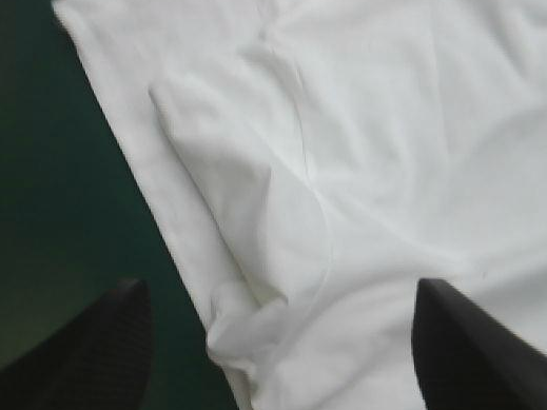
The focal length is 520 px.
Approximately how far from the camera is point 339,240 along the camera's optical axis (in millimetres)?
320

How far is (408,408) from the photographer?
12.67 inches

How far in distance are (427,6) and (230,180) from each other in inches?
6.65

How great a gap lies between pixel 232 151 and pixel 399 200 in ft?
0.36

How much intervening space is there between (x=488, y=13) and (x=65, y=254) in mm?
303

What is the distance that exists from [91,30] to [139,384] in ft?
0.86

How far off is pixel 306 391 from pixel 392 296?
77 millimetres

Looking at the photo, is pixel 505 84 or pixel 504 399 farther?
pixel 505 84

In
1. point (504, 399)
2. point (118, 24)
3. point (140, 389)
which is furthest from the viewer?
point (118, 24)

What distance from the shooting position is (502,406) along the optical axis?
7.9 cm

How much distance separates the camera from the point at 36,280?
314 mm

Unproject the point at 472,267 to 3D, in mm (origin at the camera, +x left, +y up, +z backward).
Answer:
(-124, -39, -327)

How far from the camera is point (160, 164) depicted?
319mm

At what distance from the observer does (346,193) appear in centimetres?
32.3

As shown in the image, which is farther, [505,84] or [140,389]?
[505,84]

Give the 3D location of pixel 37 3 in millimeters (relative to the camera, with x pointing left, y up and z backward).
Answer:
(144, 123, -318)

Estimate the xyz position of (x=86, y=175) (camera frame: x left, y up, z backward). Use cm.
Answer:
(11.2, 1.8, -31.7)

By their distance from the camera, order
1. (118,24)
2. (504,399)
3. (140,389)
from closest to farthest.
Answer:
(504,399), (140,389), (118,24)

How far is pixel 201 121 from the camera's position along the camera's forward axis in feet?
1.03

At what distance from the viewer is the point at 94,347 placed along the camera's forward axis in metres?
0.09

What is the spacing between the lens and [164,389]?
31.5 cm

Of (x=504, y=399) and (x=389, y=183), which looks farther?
(x=389, y=183)

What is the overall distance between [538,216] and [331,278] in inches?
5.41
